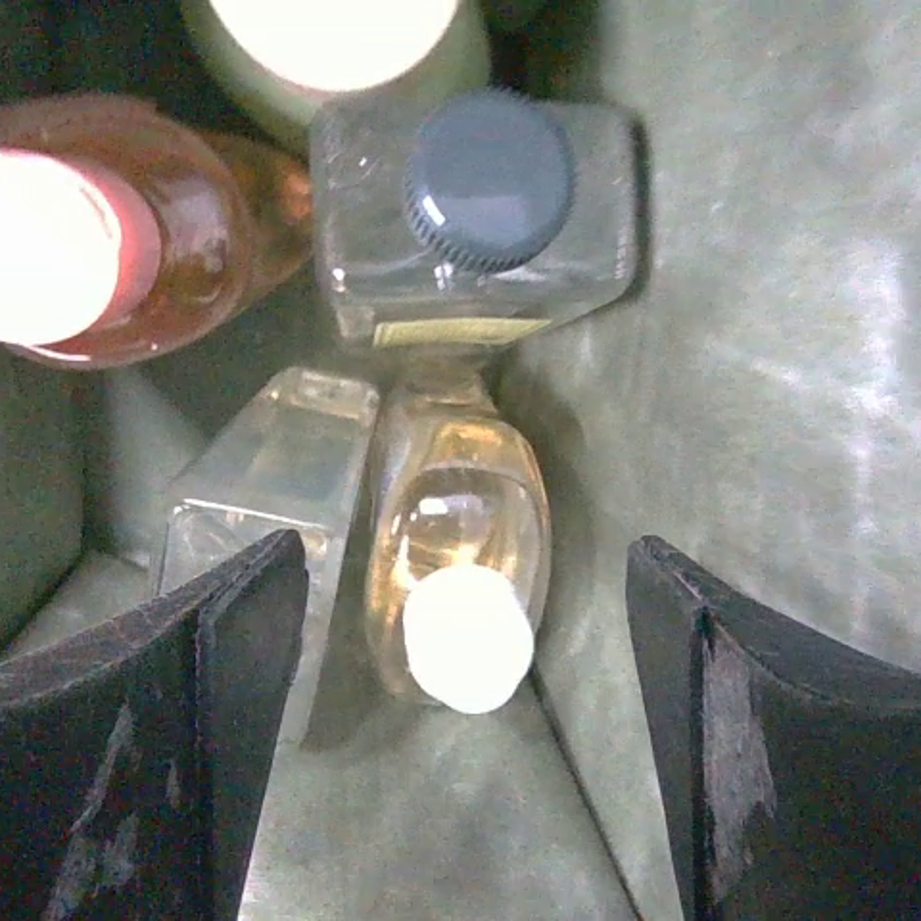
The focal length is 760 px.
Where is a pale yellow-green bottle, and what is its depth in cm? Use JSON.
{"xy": [283, 56], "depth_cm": 13.6}
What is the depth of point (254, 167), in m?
0.188
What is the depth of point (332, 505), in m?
0.195
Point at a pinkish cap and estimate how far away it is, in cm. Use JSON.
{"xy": [35, 248], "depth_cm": 12.0}
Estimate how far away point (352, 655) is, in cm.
24.9
